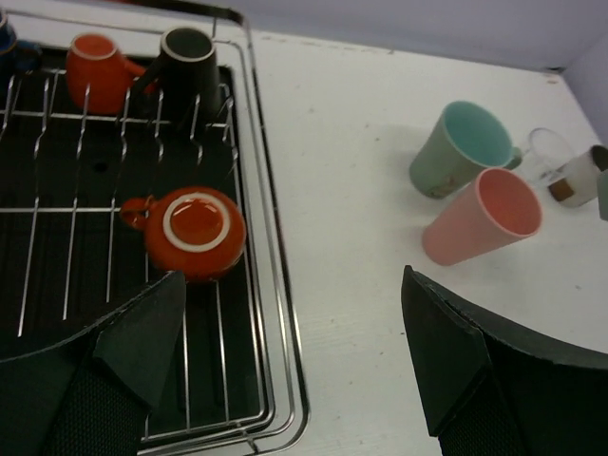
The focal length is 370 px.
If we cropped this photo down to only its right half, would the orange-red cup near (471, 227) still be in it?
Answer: yes
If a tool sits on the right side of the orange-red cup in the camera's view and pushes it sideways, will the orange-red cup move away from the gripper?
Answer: no
